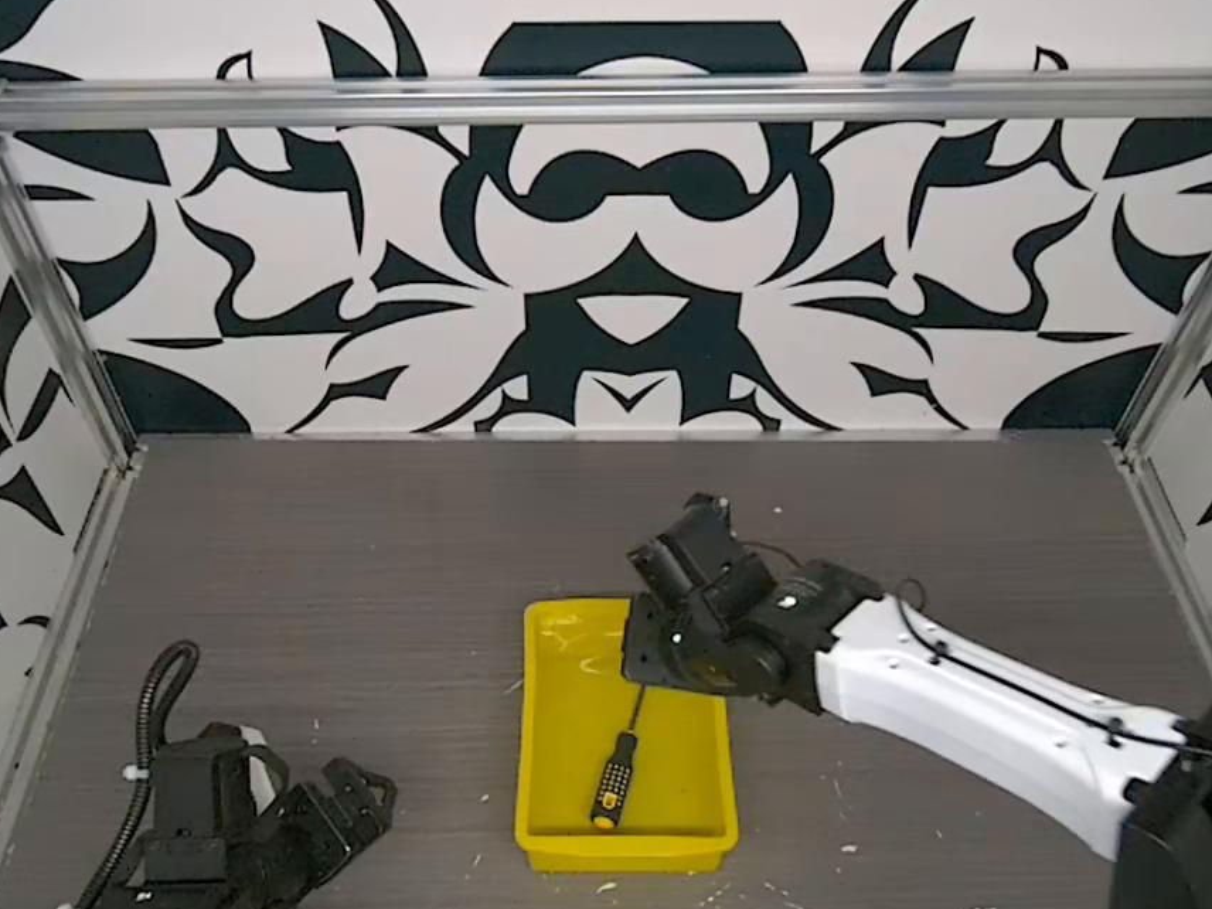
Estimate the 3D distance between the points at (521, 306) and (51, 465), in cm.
51.5
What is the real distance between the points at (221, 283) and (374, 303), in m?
0.16
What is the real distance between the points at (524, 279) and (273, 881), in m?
0.66
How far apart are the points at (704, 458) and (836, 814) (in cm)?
47.7
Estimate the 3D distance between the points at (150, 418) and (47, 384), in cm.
14.8
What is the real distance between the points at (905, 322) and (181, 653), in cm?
83.0
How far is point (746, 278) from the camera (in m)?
1.13
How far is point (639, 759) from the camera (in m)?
0.96
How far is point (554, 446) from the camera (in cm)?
127.1
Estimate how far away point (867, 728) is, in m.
0.60
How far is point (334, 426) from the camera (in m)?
1.27
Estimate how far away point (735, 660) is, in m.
0.63
